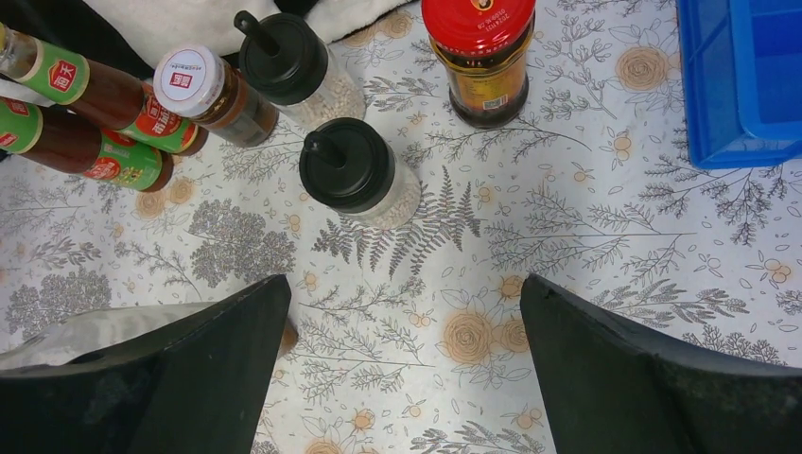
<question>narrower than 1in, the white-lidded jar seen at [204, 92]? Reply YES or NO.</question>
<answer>NO</answer>
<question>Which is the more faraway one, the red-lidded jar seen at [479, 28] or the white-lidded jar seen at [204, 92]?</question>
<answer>The white-lidded jar</answer>
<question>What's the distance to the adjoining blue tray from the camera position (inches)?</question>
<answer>9.5in</answer>
